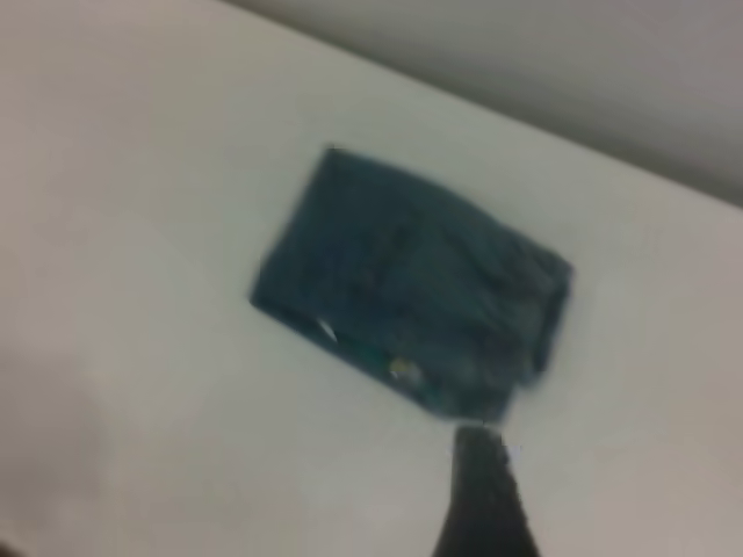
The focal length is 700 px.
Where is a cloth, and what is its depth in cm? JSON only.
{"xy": [388, 269], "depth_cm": 63.7}
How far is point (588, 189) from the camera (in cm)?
69.6
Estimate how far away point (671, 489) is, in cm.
58.8
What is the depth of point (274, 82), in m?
0.754
